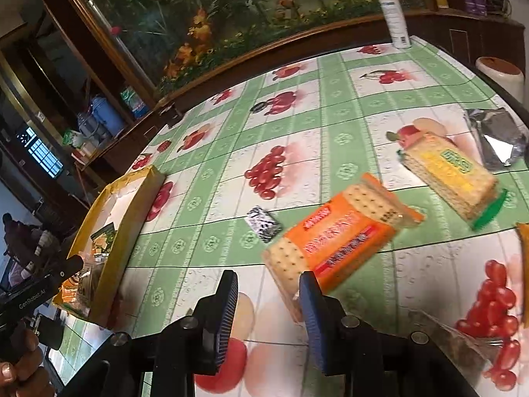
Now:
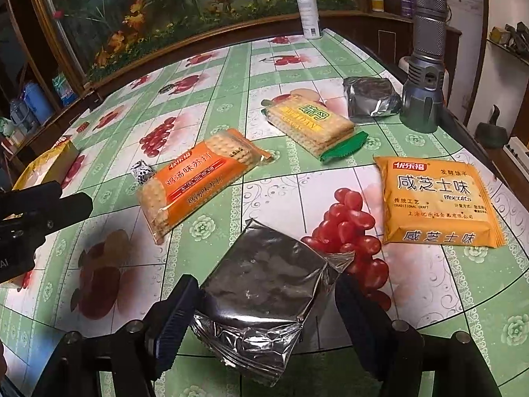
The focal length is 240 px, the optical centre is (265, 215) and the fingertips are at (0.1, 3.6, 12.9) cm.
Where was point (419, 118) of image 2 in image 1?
out of view
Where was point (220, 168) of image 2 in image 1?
[374, 237]
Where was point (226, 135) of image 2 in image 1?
[367, 186]
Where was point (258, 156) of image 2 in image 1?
[409, 218]
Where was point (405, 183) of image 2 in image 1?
out of view
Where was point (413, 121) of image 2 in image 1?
out of view
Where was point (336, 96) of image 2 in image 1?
[462, 131]
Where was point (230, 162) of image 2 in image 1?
[384, 229]
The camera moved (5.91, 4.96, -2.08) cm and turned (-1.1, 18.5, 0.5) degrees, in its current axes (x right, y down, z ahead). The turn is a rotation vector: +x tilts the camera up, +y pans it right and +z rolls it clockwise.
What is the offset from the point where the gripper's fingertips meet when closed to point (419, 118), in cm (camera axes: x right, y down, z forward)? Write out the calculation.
In image 1: out of view, so can't triangulate
Depth ≈ 19.0 cm
Right of the camera ≈ 15.5 cm
Down from the camera ≈ -9.8 cm
Offset = (right, down, depth) - fingertips = (15.5, -9.8, 19.0) - (0.1, 3.6, 12.9) = (15.4, -13.4, 6.1) cm
Would closing now pinch that exact spot? no
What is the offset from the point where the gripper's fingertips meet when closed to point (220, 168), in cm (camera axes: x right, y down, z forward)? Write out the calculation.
In image 1: (374, 237)
Lens distortion: too large to triangulate
Depth ≈ 19.0 cm
Right of the camera = (x - centre x) × depth / focal length = (220 - 265) × 19.0 / 240 = -3.6 cm
Down from the camera = (y - centre y) × depth / focal length = (168 - 215) × 19.0 / 240 = -3.7 cm
Offset = (right, down, depth) - fingertips = (-3.6, -3.7, 19.0) - (0.1, 3.6, 12.9) = (-3.7, -7.3, 6.1) cm
Would closing now pinch that exact spot? no
